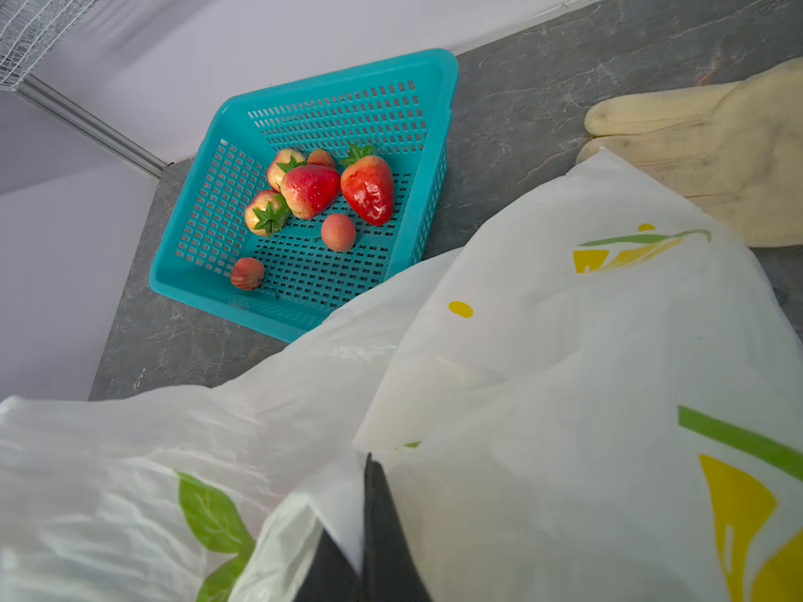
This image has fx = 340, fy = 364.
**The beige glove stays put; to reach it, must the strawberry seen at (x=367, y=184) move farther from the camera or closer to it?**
Closer

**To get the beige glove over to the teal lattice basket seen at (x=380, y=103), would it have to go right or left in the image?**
Left

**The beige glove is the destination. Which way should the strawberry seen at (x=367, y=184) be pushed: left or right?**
Right

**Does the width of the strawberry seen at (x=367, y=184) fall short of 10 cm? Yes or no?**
Yes

